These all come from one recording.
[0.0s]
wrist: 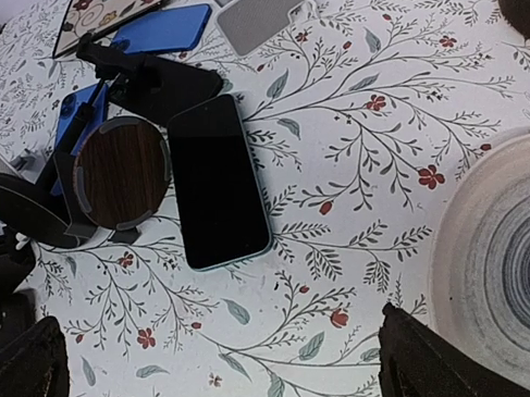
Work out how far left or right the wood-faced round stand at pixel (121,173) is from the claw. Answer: My estimate is 0.078 m to the left.
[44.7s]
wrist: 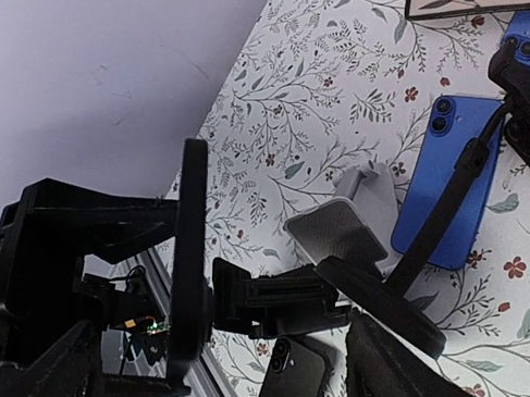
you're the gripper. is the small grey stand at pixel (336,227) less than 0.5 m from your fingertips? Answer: Yes.
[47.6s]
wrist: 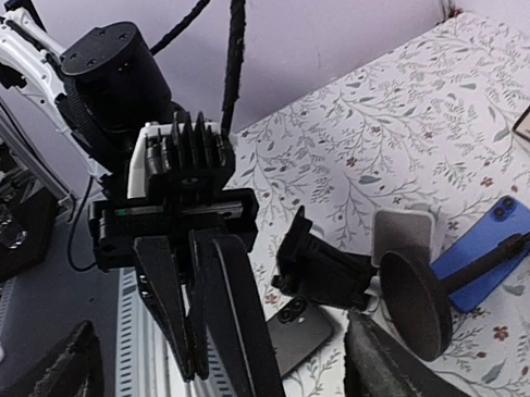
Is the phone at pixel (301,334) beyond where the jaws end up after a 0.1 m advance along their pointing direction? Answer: Yes.
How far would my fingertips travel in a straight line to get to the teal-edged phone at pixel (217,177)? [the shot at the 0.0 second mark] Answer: Looks like 0.207 m.
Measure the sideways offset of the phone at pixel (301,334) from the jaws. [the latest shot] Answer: 0.090 m to the right, approximately.
